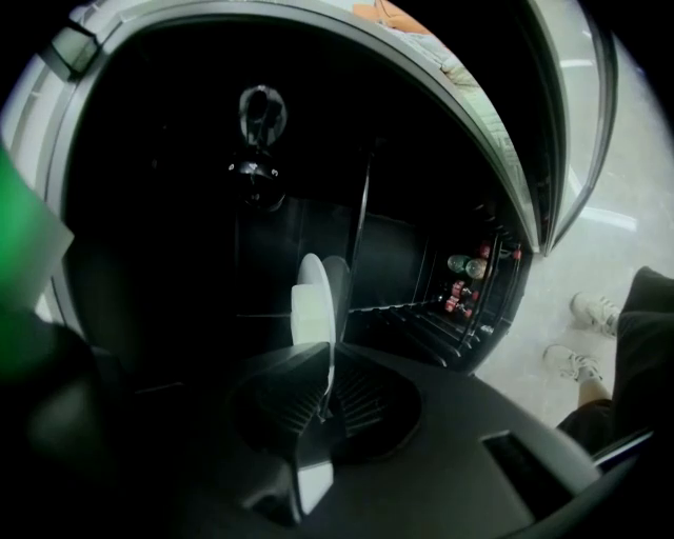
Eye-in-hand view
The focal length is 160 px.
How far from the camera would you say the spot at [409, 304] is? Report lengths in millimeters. approximately 555 mm
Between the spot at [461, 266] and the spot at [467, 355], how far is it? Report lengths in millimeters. approximately 274 mm
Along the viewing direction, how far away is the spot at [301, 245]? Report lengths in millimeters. approximately 364 mm
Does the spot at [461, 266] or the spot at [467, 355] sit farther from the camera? the spot at [461, 266]
